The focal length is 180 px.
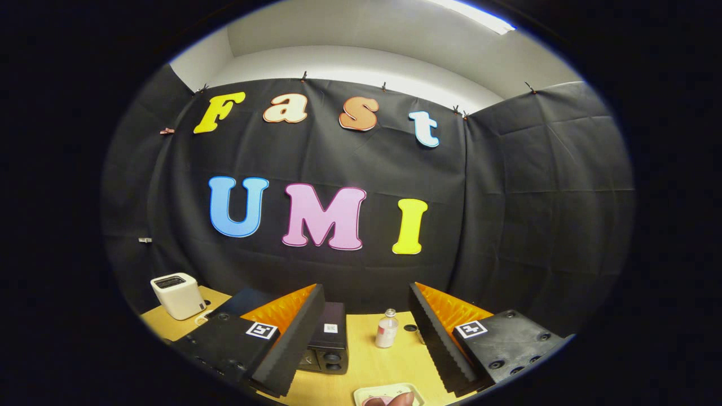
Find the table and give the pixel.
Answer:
(366,369)

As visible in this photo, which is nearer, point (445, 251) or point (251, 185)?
point (251, 185)

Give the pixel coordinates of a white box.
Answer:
(177, 294)

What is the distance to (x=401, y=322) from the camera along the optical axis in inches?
25.62

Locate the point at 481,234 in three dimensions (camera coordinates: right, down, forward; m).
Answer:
(0.603, 0.143, 0.832)

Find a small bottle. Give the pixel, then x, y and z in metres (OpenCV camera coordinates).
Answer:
[387,329], at (0.055, 0.359, 0.392)

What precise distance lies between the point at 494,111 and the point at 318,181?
112.8cm

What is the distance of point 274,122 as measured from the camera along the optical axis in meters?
0.749

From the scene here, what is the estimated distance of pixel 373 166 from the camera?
0.852 metres

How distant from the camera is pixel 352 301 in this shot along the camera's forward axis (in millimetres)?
775

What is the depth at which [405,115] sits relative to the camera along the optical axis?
90.9 cm

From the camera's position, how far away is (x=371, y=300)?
792 millimetres

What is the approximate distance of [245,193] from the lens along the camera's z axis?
71.8cm

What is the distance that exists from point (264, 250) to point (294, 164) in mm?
464

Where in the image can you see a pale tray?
[389, 392]

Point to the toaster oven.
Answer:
(327,344)

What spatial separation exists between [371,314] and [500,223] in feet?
2.558

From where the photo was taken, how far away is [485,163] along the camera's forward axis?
85.2 cm

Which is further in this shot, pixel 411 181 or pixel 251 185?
pixel 411 181

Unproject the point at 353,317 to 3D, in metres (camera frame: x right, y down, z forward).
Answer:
(-0.056, 0.522, 0.665)

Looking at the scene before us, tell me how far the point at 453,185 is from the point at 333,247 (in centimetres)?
73.0
